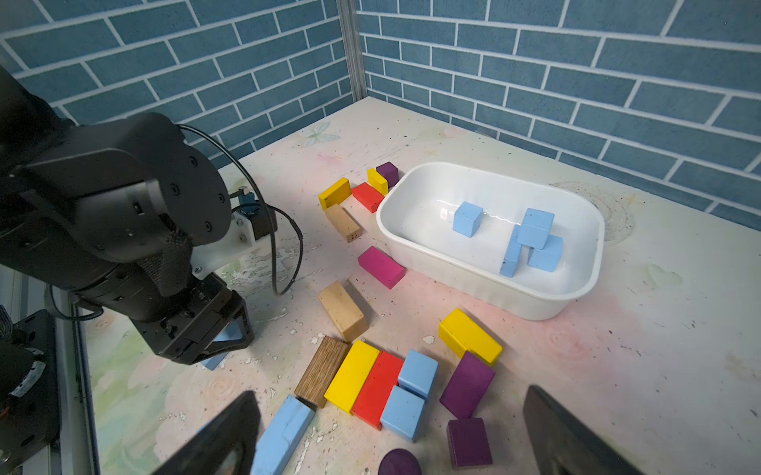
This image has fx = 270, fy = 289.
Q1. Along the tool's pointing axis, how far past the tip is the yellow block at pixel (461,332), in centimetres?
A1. 14.5 centimetres along the approach axis.

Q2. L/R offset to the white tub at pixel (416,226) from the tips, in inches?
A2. From here, 1.8 inches right.

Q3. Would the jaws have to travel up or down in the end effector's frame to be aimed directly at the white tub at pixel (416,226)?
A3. It's down in the gripper's frame.

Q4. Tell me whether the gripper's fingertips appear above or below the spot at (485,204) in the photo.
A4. The gripper's fingertips appear below the spot at (485,204) in the photo.

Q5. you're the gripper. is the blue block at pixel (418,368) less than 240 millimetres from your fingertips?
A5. Yes

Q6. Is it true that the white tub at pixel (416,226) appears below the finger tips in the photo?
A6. No.

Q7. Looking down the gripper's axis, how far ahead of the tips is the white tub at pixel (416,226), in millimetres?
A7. I'd say 321 millimetres.

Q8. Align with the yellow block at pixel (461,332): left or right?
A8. Should be right.

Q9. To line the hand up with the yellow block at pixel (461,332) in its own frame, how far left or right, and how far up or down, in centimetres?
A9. Move 7.6 centimetres right and 10.6 centimetres down.

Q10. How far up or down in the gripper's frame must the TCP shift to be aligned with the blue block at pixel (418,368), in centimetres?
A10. Shift 12.0 centimetres down.

